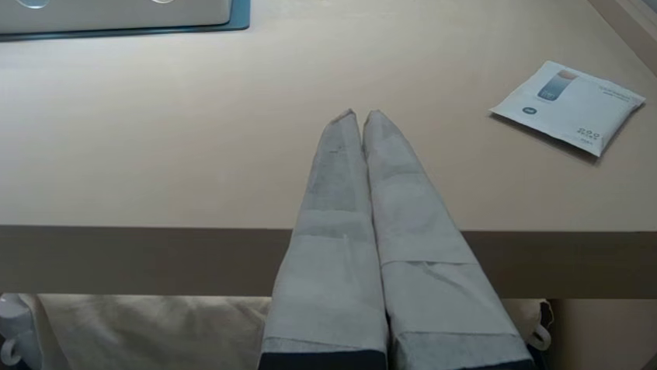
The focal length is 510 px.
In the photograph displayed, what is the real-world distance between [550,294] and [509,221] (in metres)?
0.10

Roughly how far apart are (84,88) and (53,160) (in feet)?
0.34

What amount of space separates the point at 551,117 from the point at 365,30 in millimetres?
230

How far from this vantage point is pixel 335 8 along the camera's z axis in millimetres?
612

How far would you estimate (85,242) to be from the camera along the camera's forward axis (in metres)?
0.38

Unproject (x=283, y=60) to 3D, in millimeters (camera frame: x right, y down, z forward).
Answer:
(-47, -130, 522)

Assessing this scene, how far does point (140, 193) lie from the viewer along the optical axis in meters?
0.38

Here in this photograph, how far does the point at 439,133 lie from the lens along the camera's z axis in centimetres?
44.0

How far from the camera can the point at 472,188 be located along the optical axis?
1.287ft

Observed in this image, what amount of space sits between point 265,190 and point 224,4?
27.0 cm

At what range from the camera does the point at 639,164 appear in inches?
16.43

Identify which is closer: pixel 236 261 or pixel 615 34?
pixel 236 261

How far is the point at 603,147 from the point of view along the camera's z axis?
420 millimetres

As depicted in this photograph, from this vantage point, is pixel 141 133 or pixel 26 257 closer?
pixel 26 257

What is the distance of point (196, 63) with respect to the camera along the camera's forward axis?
1.689ft

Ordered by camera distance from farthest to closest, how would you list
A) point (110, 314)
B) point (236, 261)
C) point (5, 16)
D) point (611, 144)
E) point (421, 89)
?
point (110, 314), point (5, 16), point (421, 89), point (611, 144), point (236, 261)

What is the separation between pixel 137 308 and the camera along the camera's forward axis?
2.243 ft

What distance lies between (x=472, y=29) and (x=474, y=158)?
0.744ft

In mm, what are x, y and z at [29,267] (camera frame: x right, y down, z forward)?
(-239, 66, 401)

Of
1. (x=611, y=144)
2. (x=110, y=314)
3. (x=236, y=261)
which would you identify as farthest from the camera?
(x=110, y=314)

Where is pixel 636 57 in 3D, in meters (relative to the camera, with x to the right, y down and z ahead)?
(0.328, -0.136, 0.540)

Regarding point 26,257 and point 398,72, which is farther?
point 398,72

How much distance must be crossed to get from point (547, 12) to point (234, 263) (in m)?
0.48
